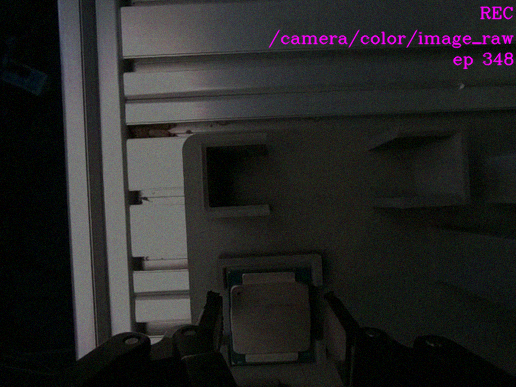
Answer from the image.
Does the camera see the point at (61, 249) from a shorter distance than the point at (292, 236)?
no
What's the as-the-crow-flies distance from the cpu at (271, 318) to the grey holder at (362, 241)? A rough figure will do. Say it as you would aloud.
seven centimetres
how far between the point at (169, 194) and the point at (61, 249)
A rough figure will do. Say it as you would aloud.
one hundred two centimetres
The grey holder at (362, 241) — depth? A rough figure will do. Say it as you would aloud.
nineteen centimetres
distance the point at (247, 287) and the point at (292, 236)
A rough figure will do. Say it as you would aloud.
four centimetres
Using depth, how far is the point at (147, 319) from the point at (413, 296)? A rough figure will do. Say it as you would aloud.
sixteen centimetres
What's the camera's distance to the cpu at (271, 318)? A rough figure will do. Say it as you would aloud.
seventeen centimetres
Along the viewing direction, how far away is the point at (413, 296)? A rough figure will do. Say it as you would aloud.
nineteen centimetres
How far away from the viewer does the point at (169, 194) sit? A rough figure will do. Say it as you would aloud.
nineteen centimetres
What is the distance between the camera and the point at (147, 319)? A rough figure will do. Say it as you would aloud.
nineteen centimetres
